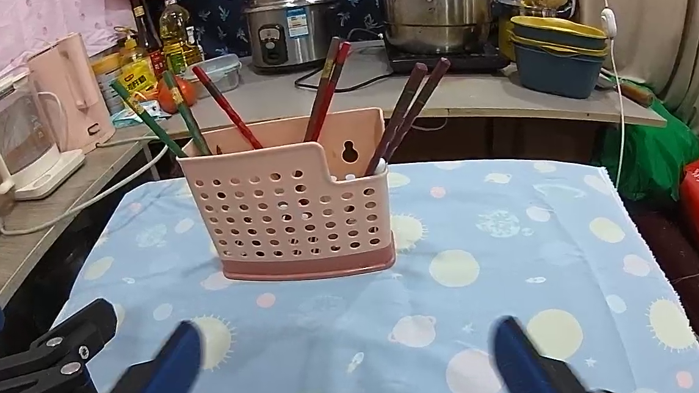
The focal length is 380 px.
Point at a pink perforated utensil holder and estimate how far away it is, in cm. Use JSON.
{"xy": [276, 215], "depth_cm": 33.9}
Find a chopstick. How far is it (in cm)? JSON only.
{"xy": [419, 72], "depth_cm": 22.8}
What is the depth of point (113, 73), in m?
0.805
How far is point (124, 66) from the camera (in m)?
0.814
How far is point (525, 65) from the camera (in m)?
0.675
